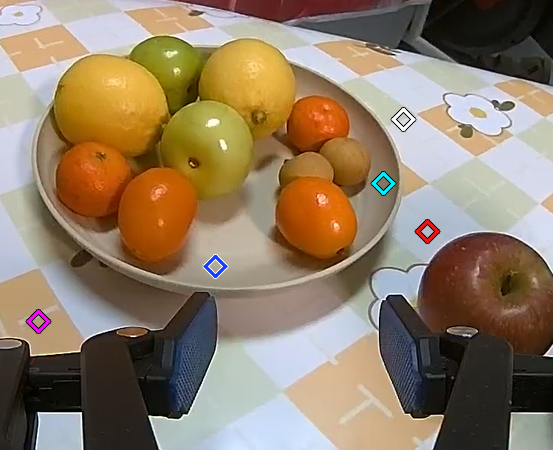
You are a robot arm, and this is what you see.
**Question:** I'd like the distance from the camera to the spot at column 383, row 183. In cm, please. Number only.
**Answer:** 31

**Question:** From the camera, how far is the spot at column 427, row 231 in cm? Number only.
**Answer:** 32

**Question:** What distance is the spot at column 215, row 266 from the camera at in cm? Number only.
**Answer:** 27

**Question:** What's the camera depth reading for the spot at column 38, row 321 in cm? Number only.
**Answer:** 24

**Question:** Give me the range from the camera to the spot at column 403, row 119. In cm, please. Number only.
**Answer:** 40

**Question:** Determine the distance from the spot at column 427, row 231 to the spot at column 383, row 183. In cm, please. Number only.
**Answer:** 4

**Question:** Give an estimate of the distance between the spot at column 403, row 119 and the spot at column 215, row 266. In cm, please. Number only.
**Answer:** 20

